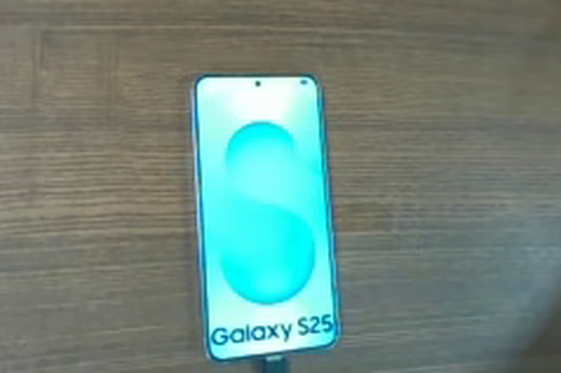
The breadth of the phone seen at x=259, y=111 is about 6.9 cm.
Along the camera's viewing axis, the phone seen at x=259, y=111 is 40.5 cm out.
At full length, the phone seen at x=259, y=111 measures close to 14.4 cm.
